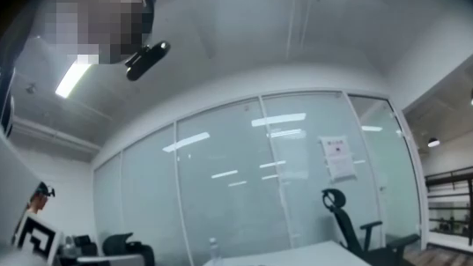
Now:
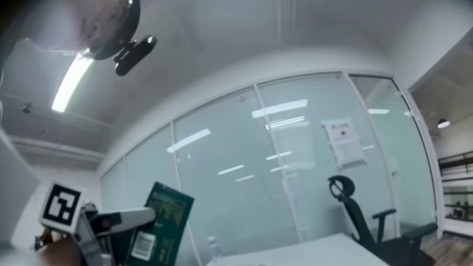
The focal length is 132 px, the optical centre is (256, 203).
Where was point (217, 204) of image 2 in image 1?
[214, 208]
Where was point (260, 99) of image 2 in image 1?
[263, 110]
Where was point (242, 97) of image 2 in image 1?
[247, 106]
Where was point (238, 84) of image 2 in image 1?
[243, 93]
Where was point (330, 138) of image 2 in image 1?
[326, 153]
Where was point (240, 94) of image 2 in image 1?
[244, 104]
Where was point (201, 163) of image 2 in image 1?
[201, 166]
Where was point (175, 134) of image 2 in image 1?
[178, 134]
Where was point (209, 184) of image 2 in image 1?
[208, 187]
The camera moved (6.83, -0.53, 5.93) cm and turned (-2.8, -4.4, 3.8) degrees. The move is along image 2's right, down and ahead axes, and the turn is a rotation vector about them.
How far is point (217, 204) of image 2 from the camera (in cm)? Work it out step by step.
Match in image 1: (214, 208)
Lens distortion: small
Without the rotation = (214, 208) rotated by (2.8, 4.4, -3.8) degrees = (225, 204)
Disparity in x = 225 - 217 = 8 px, too small to triangulate
Estimated depth: about 128.7 cm
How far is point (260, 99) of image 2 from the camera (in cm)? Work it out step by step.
Match in image 1: (263, 110)
Lens distortion: too large to triangulate
Estimated depth: about 119.0 cm
